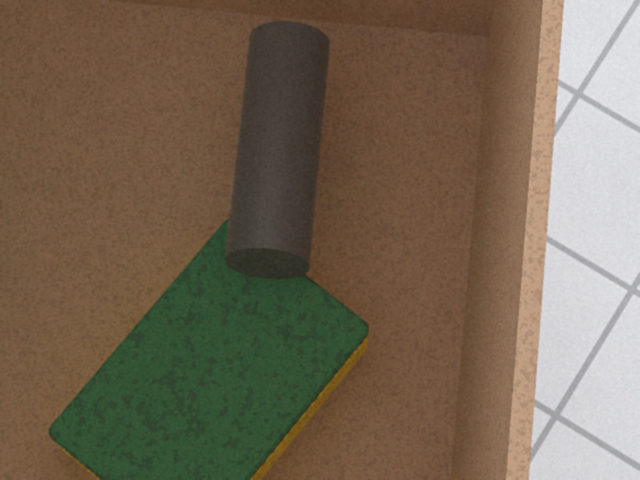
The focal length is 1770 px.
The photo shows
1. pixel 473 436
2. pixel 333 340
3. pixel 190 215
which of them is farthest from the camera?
pixel 190 215

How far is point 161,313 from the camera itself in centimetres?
58.0

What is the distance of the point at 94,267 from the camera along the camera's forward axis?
0.615 meters

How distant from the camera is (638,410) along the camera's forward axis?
1.982 feet

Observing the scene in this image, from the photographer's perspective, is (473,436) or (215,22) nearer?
(473,436)

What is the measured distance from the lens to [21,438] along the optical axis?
23.61 inches

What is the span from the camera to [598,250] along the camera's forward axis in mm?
619

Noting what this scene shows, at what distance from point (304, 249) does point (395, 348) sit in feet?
0.207

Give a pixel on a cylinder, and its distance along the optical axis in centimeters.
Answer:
[278, 151], 56.9 centimeters

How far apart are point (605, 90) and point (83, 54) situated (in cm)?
18.8

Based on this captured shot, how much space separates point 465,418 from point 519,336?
161 millimetres

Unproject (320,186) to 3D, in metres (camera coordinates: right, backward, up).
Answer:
(0.000, -0.623, 0.019)

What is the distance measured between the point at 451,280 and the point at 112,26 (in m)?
0.153

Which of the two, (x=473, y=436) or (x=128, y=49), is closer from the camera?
(x=473, y=436)

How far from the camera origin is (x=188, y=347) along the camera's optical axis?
1.891 feet

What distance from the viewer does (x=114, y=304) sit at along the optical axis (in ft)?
2.007

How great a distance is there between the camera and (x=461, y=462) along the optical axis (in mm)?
542

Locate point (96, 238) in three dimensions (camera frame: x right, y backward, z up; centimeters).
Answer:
(-7.8, -61.8, 0.1)
